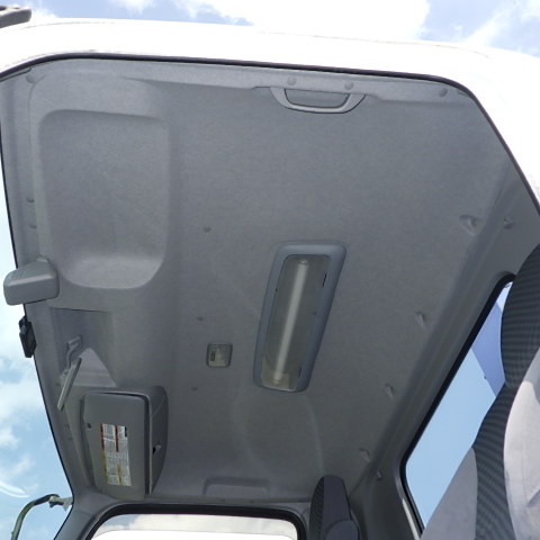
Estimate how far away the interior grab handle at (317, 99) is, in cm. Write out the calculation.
Edge pixels: (271, 93), (362, 100)
True span ≈ 15.9 cm
Apparent span = √((362 - 271)² + (100 - 93)²) = 91 px
Focal length ≈ 580 px
Distance = focal length · true span / apparent span = 580 · 15.9 / 91 = 101.3 cm
